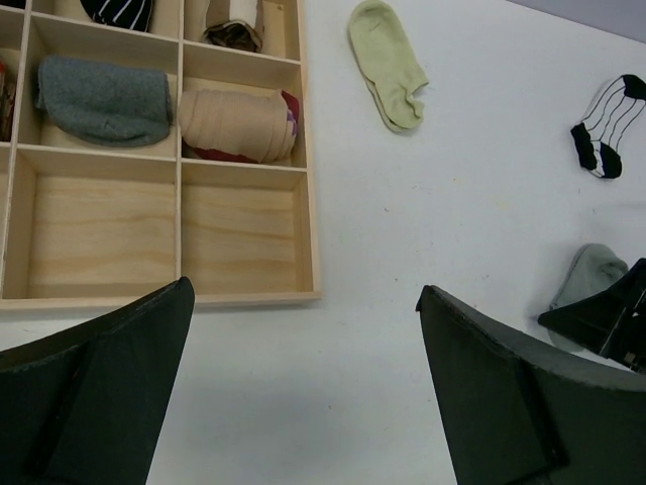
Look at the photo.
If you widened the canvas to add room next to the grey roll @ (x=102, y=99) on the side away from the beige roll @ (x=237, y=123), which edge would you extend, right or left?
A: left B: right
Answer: A
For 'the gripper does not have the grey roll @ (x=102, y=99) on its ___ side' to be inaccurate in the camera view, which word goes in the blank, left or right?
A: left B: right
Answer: A
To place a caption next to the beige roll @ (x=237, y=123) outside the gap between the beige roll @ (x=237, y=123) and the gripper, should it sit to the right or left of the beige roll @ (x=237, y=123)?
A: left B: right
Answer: A
